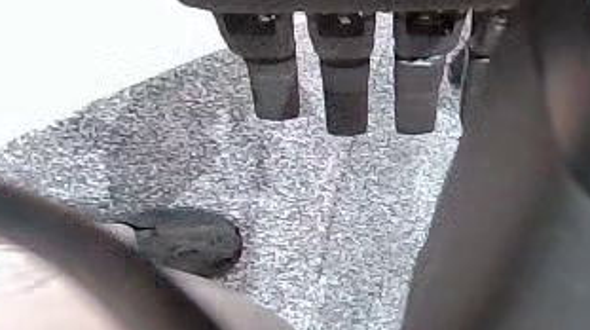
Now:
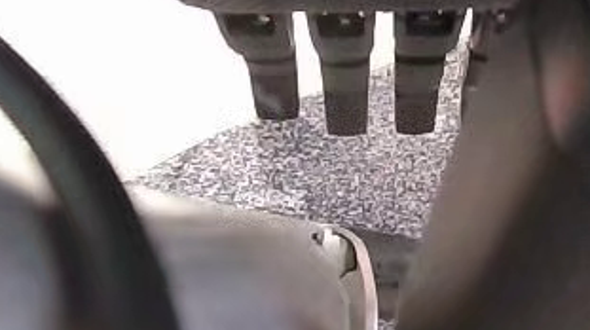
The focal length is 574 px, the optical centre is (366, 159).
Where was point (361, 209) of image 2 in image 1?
[162, 192]
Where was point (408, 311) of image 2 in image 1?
on the gripper
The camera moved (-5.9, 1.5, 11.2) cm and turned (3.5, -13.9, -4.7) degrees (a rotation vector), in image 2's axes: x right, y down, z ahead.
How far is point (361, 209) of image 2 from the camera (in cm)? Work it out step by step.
Match in image 1: (162, 192)
Lens distortion: small
Corrected for the turn = (162, 192) rotated by (-3.5, 13.9, 4.7) degrees = (305, 214)
Parallax in x = 305 − 361 = -56 px
Pixels from centre = 305 − 366 = -61 px
Depth = (focal length × move right − pixels from centre × move ahead) ÷ parallax = (574 × (-5.9) − (-61) × 11.2) ÷ (-56) = (-3386.6 − (-683.2)) ÷ (-56) = -2703.4 ÷ (-56) = 48.3 cm
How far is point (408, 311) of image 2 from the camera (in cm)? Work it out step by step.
Match in image 1: it moves with the camera, so can't triangulate
Depth ≈ 8.4 cm
